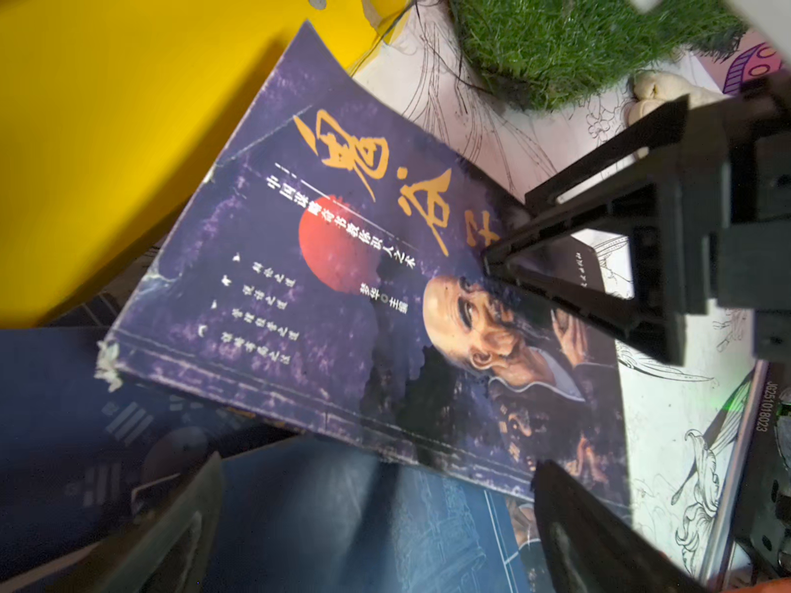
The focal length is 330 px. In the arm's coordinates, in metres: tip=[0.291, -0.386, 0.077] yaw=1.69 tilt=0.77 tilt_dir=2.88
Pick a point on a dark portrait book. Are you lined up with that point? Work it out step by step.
Dark portrait book: pixel (316, 307)
Where the gripper would land, going straight down: (360, 463)
Error right in the image: about -0.016 m
Error up in the image: about 0.049 m
Image right, in the arm's axes = (cos(yaw), sin(yaw)) = (cos(1.69), sin(1.69)) = (-0.119, 0.993)
Image up, in the arm's axes = (-sin(yaw), cos(yaw)) = (-0.993, -0.119)
Move = error right * image right + error up * image up = -0.016 * (-0.119, 0.993) + 0.049 * (-0.993, -0.119) = (-0.047, -0.022) m
New position = tip + move = (0.291, -0.386) + (-0.047, -0.022) = (0.244, -0.408) m
Length of the move = sqrt((-0.047)^2 + (-0.022)^2) = 0.052 m
Lined up (within 0.02 m)? 0.052 >= 0.02, so no
